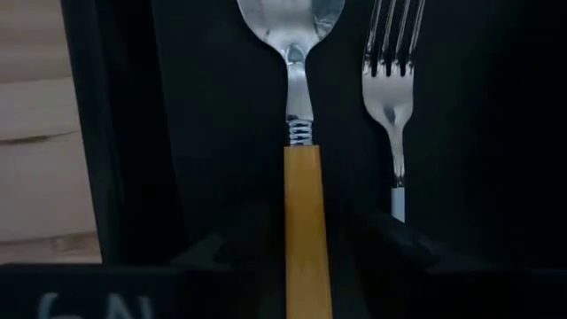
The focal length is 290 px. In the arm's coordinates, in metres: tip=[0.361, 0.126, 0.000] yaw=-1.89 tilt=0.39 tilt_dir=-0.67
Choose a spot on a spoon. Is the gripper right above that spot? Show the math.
Spoon: at (305, 204)
Going straight down, the gripper lands at: (312, 212)
Error right in the image: about -0.004 m
Error up in the image: about 0.004 m
Image right, in the arm's axes = (cos(yaw), sin(yaw)) = (cos(-1.89), sin(-1.89)) = (-0.314, -0.949)
Image up, in the arm's axes = (-sin(yaw), cos(yaw)) = (0.949, -0.314)
Move = error right * image right + error up * image up = -0.004 * (-0.314, -0.949) + 0.004 * (0.949, -0.314) = (0.005, 0.003) m
Target = tip + move = (0.361, 0.126) + (0.005, 0.003) = (0.366, 0.129) m
Length of the move = sqrt(0.005^2 + 0.003^2) = 0.006 m
Lined up (within 0.02 m)? 0.006 < 0.02, so yes
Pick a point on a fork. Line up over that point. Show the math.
Fork: at (395, 105)
Going straight down, the gripper lands at: (312, 212)
Error right in the image: about 0.036 m
Error up in the image: about 0.042 m
Image right, in the arm's axes = (cos(yaw), sin(yaw)) = (cos(-1.89), sin(-1.89)) = (-0.314, -0.949)
Image up, in the arm's axes = (-sin(yaw), cos(yaw)) = (0.949, -0.314)
Move = error right * image right + error up * image up = 0.036 * (-0.314, -0.949) + 0.042 * (0.949, -0.314) = (0.029, -0.047) m
Target = tip + move = (0.361, 0.126) + (0.029, -0.047) = (0.390, 0.079) m
Length of the move = sqrt(0.029^2 + (-0.047)^2) = 0.055 m
Lined up already (within 0.02 m)? 0.055 >= 0.02, so no
